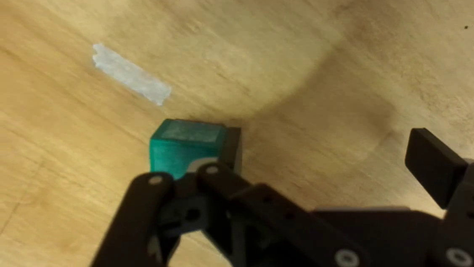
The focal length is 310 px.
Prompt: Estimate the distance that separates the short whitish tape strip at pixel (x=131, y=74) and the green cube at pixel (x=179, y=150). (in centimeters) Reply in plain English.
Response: Looks like 5 centimeters.

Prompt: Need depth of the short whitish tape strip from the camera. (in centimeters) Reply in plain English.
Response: The depth is 16 centimeters.

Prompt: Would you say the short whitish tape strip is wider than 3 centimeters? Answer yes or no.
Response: no

